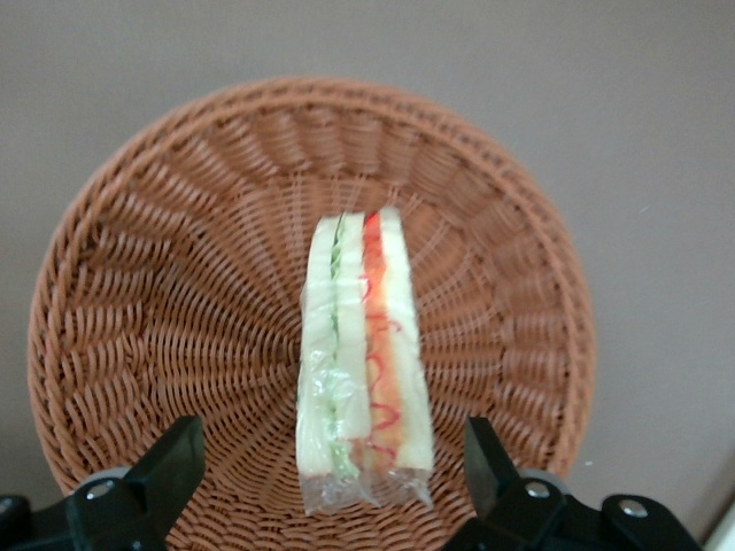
the sandwich at pixel (362, 357) to the spot at (222, 31) straight line = 21.8 centimeters
the sandwich at pixel (362, 357) distance to camera = 17.4 centimeters
estimated depth of the basket at pixel (151, 288) = 26.5 centimeters
farther object (the spot at (82, 239) | the spot at (222, 31)) = the spot at (222, 31)
camera depth of the spot at (246, 499) = 27.6 centimeters
the spot at (28, 161) z distance from camera = 26.7 centimeters
the spot at (642, 255) z distance from camera = 28.6 centimeters
the spot at (597, 62) observed depth = 27.4 centimeters
